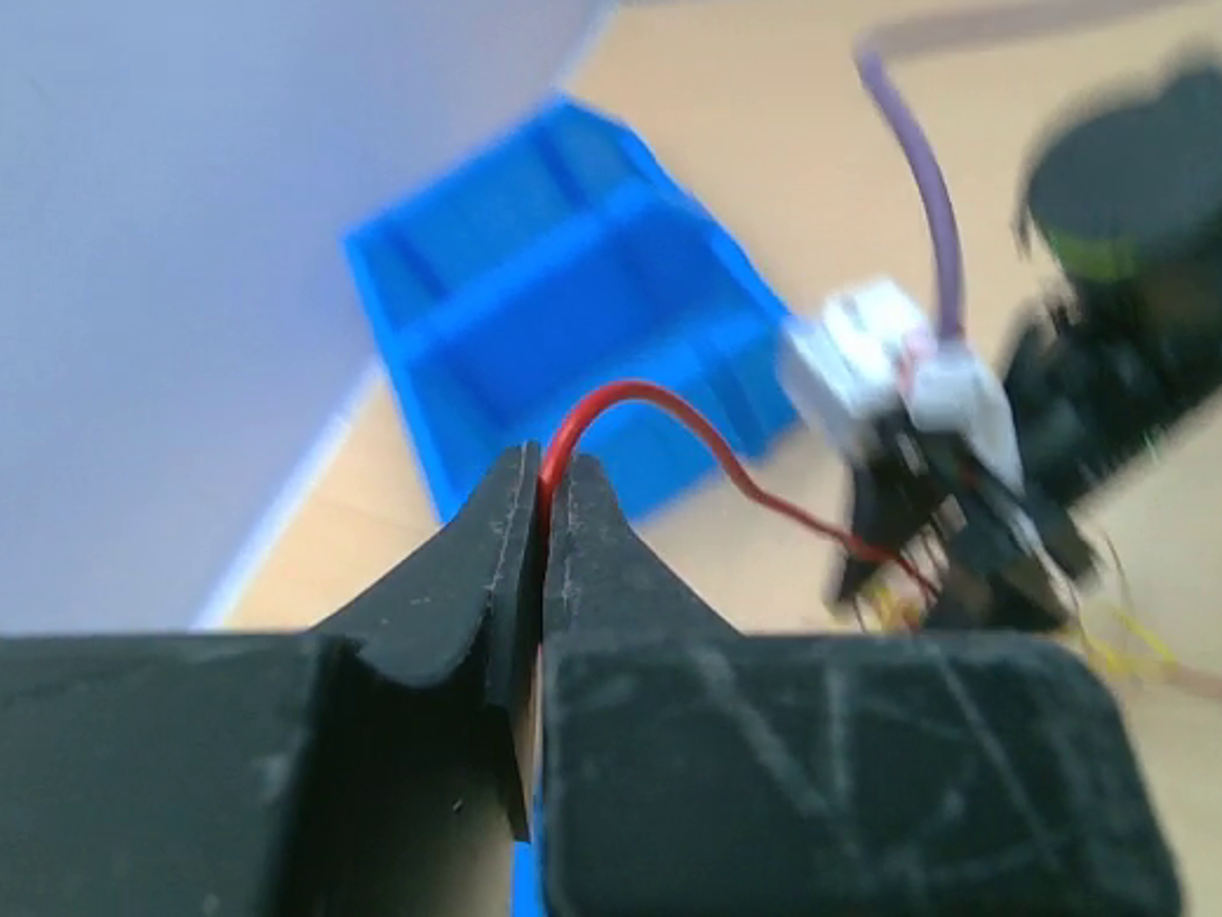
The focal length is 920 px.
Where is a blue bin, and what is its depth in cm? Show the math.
Location: (551, 271)
Edge pixels: (391, 374), (738, 250)
Size in pixels = √((738 - 391)² + (374 - 250)²) = 368 px
True size ≈ 24.1 cm
Distance from the camera = focal length × true size / size in pixels = 920 × 24.1 / 368 = 60.2 cm
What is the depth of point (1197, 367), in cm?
29.4
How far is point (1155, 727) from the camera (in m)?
0.408
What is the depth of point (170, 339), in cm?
62.6
